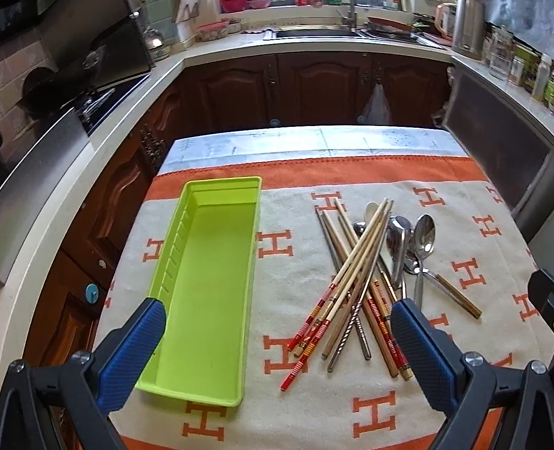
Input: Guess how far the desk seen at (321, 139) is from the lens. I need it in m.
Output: Approx. 0.533m
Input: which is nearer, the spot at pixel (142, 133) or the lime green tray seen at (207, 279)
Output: The lime green tray seen at (207, 279)
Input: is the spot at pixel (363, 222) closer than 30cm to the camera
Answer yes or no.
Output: No
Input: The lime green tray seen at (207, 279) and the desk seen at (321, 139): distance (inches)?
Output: Approx. 14.4in
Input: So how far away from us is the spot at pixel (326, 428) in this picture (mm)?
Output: Approx. 209mm
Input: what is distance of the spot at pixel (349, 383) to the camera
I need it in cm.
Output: Approx. 23.9cm
